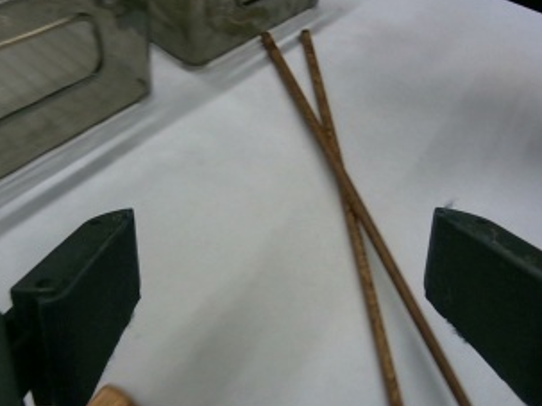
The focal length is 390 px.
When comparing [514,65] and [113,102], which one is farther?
[514,65]

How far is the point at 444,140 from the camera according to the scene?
24.7 cm

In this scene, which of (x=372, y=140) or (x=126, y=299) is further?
(x=372, y=140)

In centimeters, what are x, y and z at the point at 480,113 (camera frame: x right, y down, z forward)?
(14.3, -6.1, 27.1)

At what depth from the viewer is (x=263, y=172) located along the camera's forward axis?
206 mm

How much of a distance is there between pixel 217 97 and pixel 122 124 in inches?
2.33

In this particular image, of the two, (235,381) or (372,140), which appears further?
(372,140)

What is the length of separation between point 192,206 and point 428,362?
0.12 meters

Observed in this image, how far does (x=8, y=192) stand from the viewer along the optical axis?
0.561 feet

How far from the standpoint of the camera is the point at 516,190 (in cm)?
23.3

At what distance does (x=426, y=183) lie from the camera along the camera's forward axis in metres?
0.22

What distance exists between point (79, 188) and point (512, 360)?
176 mm

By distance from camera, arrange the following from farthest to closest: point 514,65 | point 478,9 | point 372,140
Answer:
point 478,9 > point 514,65 > point 372,140

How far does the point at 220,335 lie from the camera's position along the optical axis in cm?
15.2

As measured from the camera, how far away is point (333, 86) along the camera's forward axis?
0.856ft

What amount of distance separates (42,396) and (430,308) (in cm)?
15.7

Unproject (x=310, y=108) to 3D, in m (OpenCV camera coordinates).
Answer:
(0.023, -0.056, 0.233)

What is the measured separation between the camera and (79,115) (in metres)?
0.19

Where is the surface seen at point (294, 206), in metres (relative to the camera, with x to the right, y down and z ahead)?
(0.011, 0.002, 0.196)

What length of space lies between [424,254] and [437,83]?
0.495ft

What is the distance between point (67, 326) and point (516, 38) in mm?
410

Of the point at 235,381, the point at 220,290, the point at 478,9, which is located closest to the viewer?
the point at 235,381

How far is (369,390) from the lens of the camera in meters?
0.15
